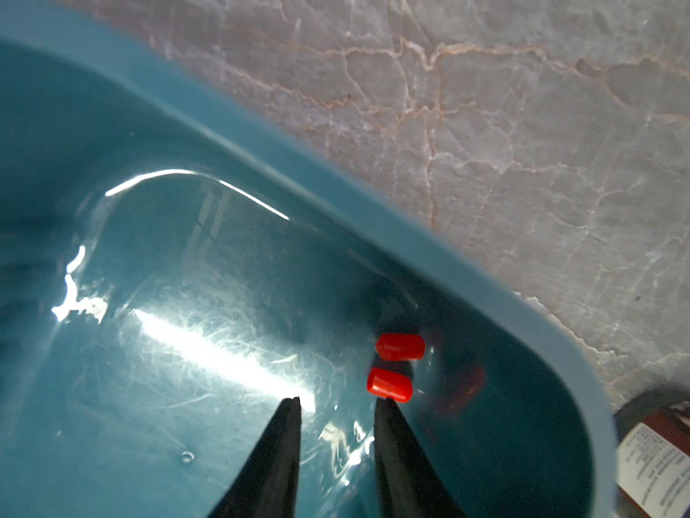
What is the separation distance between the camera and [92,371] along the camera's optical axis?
4.17 inches

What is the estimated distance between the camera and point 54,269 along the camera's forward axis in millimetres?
94

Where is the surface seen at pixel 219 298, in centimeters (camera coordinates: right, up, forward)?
(-4.7, -1.3, 10.7)

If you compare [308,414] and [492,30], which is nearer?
[492,30]

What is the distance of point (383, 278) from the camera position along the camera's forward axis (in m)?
0.112

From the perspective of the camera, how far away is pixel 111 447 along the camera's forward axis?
0.376 ft

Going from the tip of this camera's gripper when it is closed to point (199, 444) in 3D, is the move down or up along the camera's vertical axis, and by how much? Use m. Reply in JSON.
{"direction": "down", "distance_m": 0.023}

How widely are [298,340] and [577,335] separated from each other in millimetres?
121

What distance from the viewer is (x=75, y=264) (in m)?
0.096

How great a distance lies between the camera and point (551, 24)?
0.328 feet

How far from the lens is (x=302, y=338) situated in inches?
4.51

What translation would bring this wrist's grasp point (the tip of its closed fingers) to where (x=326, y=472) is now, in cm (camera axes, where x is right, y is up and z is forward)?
(-0.6, -3.9, 3.3)

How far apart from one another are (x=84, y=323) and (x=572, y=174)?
0.619 feet

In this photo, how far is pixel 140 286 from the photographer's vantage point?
0.331ft

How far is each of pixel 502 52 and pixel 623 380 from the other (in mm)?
147

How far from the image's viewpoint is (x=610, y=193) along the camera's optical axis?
0.385 ft

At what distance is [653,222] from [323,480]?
172 mm

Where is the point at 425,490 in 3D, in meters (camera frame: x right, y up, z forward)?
(0.017, -0.045, 0.063)

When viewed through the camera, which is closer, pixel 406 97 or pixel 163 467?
pixel 406 97

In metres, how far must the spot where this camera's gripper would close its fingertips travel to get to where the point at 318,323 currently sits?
0.031

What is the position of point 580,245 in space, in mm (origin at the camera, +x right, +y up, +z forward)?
(95, 5, 121)

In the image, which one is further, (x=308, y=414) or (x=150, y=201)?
(x=308, y=414)

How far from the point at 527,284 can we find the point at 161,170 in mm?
143

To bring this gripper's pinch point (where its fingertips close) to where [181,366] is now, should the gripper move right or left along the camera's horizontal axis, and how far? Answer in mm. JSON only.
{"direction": "left", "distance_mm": 60}
